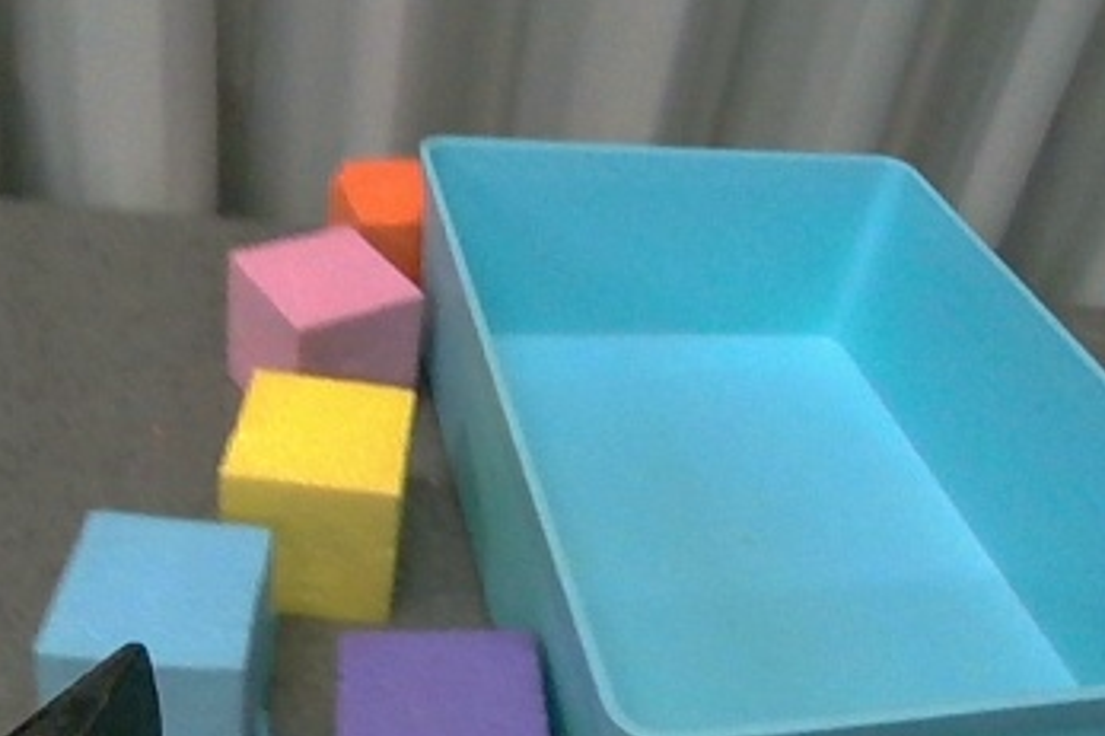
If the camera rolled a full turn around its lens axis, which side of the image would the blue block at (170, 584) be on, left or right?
left

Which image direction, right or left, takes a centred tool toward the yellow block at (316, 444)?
left

